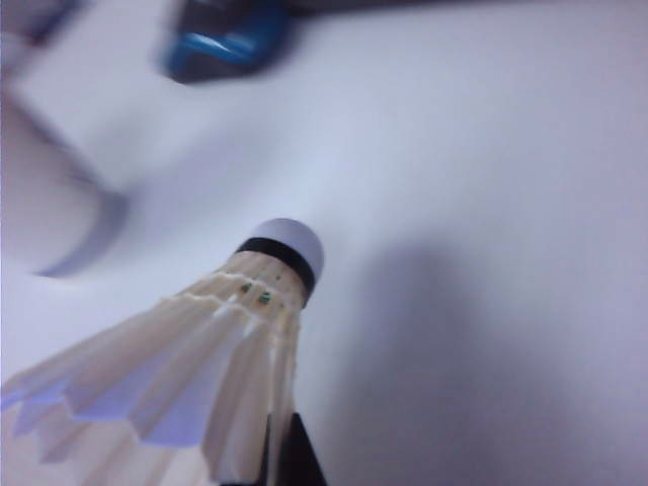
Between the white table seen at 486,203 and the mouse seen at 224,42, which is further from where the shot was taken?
the mouse
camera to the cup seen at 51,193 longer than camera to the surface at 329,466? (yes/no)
yes
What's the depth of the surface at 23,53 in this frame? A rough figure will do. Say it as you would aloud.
fifty-five centimetres
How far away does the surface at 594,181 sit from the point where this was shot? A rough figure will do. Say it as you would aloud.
fifteen centimetres
